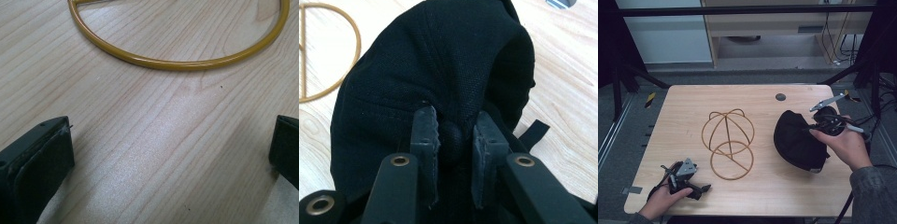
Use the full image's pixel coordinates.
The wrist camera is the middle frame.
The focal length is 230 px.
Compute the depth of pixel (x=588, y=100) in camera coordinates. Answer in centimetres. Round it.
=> Approx. 30 centimetres.
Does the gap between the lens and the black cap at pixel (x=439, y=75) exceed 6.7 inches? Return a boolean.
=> False
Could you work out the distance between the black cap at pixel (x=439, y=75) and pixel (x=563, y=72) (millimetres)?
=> Approx. 262 millimetres.
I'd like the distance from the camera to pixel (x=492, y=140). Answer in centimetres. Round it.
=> Approx. 8 centimetres.
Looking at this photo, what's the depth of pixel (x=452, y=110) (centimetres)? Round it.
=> Approx. 10 centimetres.
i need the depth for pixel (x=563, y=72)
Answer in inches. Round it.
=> Approx. 12 inches.
